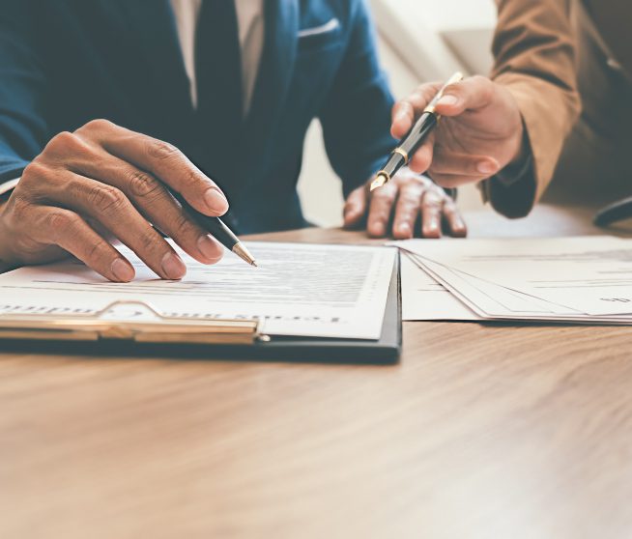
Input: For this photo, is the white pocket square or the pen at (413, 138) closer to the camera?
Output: pen
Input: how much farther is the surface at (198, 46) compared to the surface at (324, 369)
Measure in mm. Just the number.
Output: 545
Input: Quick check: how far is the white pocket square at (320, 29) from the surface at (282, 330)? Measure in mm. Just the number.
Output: 739
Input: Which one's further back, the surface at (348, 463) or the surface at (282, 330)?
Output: surface at (282, 330)
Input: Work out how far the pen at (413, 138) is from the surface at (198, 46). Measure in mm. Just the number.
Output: 399
